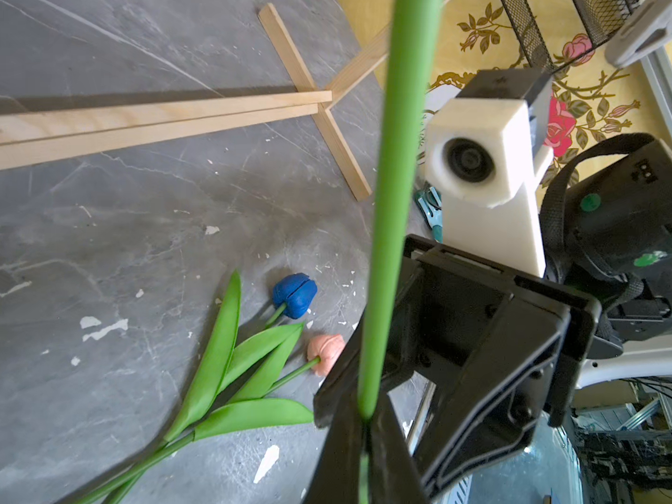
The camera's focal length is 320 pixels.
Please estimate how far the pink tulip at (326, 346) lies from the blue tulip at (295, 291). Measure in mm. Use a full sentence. A straight line from the pink tulip at (326, 346) to the blue tulip at (295, 291) would be 58 mm long.
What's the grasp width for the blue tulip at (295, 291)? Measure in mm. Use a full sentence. The estimated width of the blue tulip at (295, 291) is 35 mm.
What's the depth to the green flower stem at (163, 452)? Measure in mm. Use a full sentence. From where the picture was taken, the green flower stem at (163, 452) is about 197 mm away.
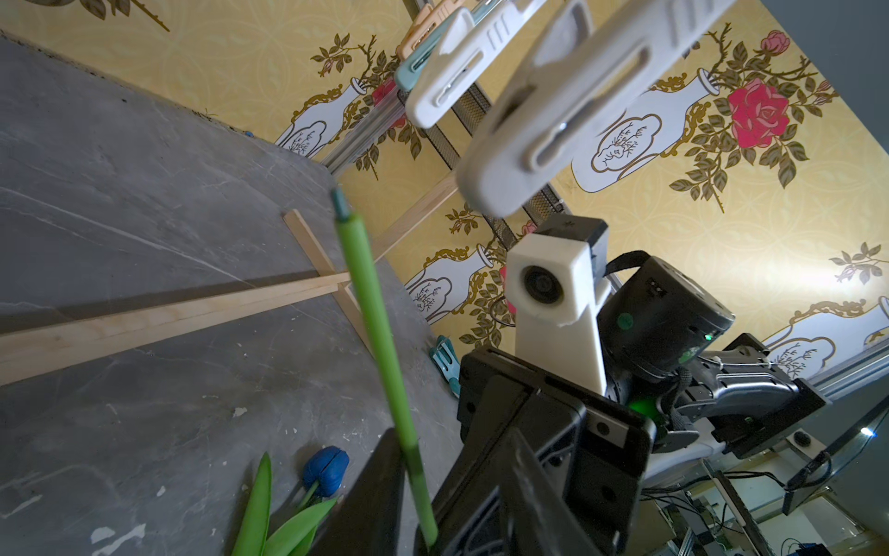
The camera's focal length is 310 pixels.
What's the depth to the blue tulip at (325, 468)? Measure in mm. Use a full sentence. From where the picture was taken, the blue tulip at (325, 468) is about 283 mm away.
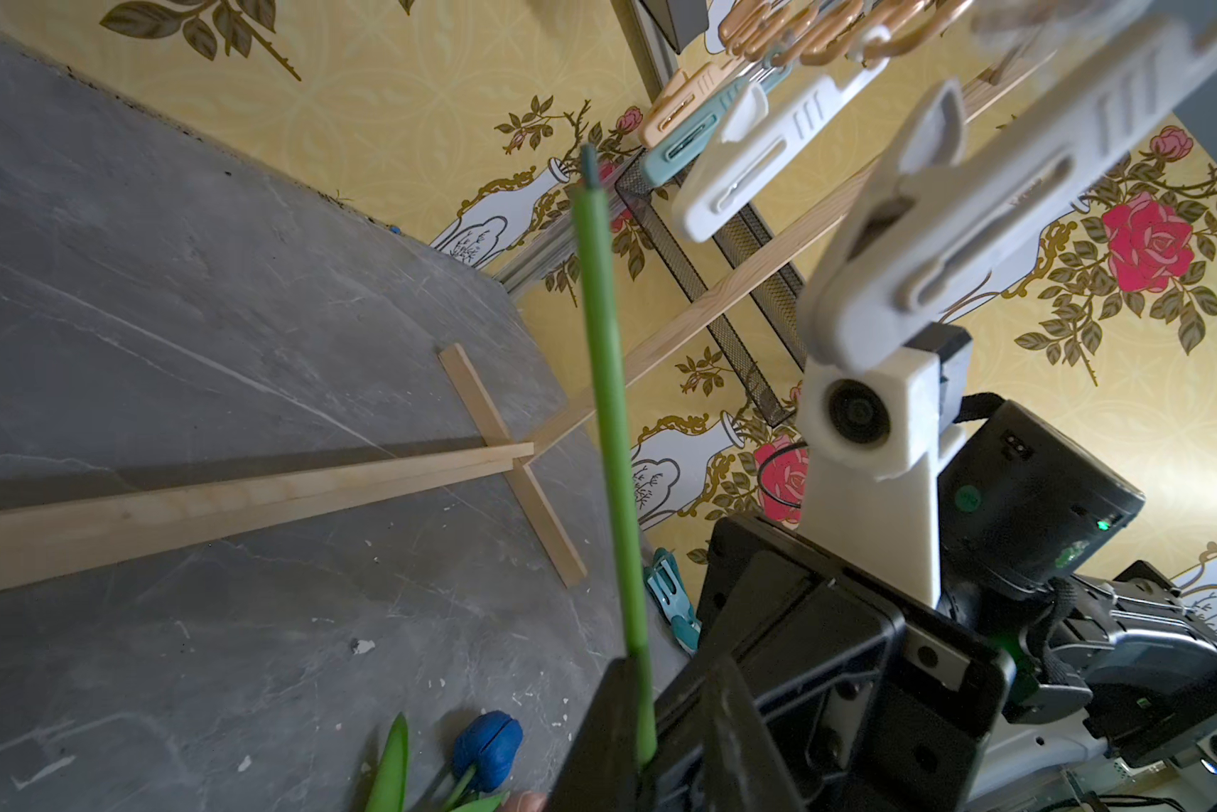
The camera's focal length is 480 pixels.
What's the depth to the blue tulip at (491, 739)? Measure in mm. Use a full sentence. From where the picture was taken, the blue tulip at (491, 739) is about 284 mm away.
